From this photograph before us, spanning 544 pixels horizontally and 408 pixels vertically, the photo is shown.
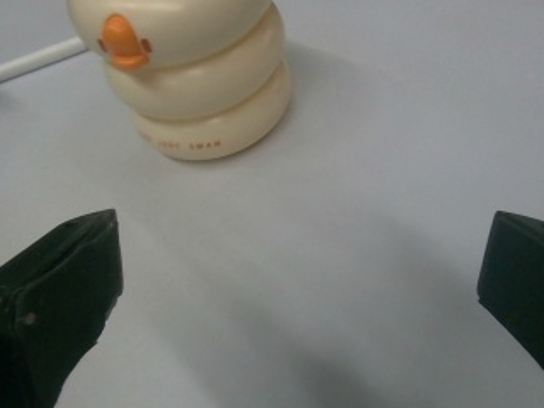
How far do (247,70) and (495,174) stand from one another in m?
0.13

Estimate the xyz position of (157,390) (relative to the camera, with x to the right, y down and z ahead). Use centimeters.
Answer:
(-4.8, 7.8, 15.3)

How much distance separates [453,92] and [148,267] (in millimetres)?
203

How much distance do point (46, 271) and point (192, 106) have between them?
0.13 m

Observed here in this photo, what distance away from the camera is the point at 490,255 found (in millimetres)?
84

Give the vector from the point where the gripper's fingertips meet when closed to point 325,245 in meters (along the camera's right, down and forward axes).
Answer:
(0.020, 0.012, 0.067)

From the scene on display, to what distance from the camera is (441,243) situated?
17.1cm

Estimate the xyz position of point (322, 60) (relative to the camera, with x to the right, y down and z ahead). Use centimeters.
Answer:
(3.5, -10.2, 26.2)

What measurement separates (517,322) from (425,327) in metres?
0.08

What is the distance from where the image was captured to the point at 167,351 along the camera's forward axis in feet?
0.53

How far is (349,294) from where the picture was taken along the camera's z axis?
164mm

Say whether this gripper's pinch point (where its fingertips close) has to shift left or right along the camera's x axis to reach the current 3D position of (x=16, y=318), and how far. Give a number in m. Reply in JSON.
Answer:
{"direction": "left", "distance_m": 0.043}

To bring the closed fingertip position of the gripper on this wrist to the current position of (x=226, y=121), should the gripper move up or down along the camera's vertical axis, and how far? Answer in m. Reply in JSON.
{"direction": "up", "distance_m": 0.052}

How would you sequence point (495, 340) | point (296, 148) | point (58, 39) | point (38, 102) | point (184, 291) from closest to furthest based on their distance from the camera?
point (495, 340), point (184, 291), point (296, 148), point (38, 102), point (58, 39)

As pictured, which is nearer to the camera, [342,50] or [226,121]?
[226,121]

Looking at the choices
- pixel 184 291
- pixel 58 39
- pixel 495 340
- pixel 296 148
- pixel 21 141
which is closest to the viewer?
pixel 495 340

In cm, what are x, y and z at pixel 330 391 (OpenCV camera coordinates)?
(2.3, 7.3, 14.4)

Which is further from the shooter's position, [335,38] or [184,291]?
[335,38]

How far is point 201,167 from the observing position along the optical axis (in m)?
0.22

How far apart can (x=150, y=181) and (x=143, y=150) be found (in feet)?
0.09

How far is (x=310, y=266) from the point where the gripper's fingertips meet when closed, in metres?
0.07

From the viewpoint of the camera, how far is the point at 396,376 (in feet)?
0.47

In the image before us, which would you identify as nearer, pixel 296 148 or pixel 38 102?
pixel 296 148

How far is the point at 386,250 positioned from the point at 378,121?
86 millimetres

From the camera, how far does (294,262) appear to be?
0.580 feet

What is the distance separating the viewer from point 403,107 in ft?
0.74

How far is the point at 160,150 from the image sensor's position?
0.21 metres
